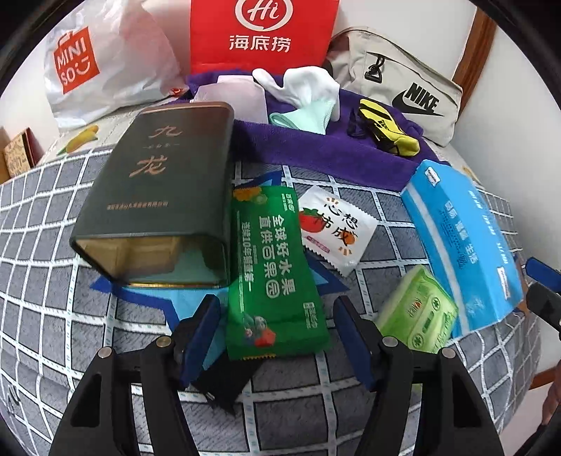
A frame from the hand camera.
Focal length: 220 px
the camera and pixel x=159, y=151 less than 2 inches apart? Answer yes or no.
no
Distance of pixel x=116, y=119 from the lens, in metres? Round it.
I'd say 0.22 metres.
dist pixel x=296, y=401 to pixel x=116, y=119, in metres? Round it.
I'd say 0.39 metres.
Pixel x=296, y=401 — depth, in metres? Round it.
Maybe 0.09 metres.
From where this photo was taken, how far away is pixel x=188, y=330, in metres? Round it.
0.08 metres, roughly.
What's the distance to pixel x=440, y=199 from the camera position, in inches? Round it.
Around 6 inches.
